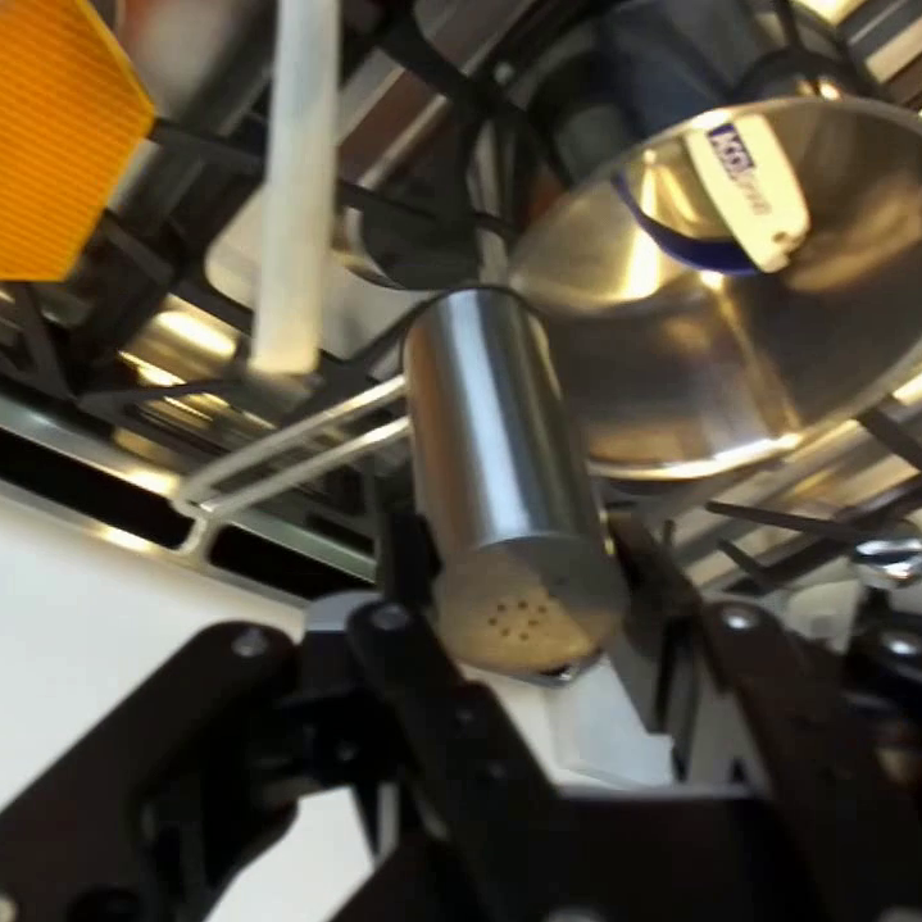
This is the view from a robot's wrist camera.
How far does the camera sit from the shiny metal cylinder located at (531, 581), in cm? 14.7
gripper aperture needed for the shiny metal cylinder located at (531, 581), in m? 0.028
